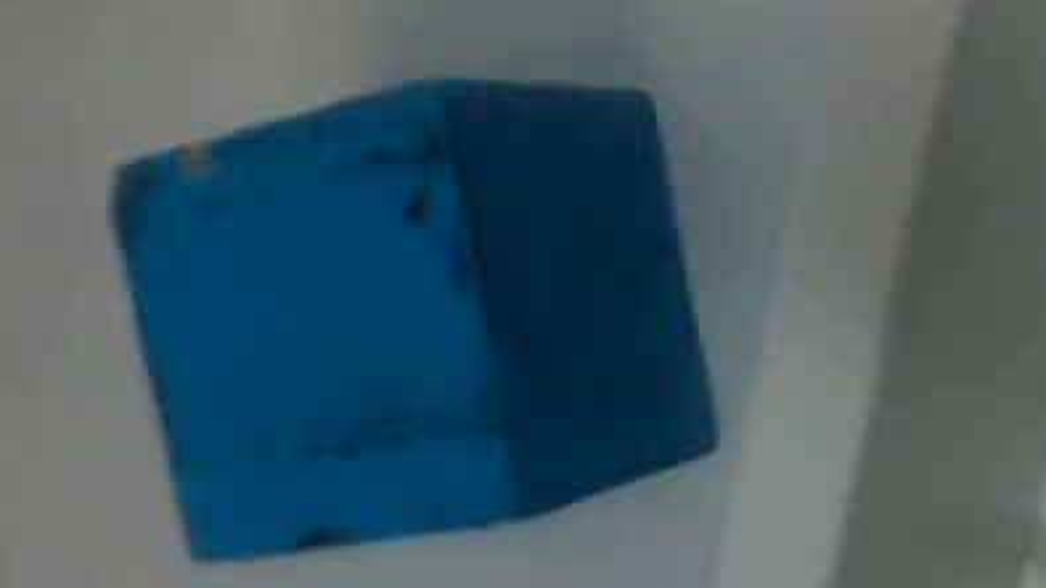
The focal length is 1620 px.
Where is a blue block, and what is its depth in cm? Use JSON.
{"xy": [414, 313], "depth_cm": 18.6}
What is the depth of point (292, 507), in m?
0.198
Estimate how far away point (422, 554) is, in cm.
26.8
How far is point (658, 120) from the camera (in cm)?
23.2
